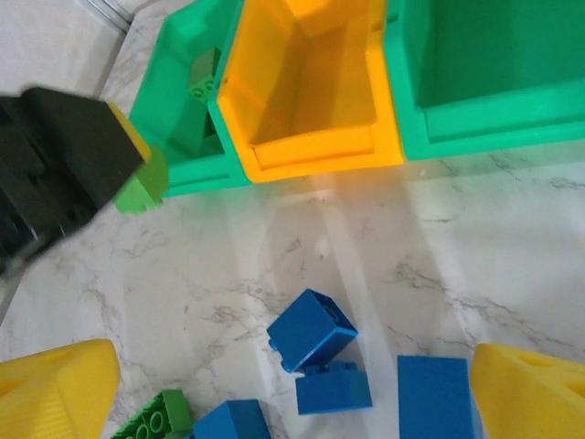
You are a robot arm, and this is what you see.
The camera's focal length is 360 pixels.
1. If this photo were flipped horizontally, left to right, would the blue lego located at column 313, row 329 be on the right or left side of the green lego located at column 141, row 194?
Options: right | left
left
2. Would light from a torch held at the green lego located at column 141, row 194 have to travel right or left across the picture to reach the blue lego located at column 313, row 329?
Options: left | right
right
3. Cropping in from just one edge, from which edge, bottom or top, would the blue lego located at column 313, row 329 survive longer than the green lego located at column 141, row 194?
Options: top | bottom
top
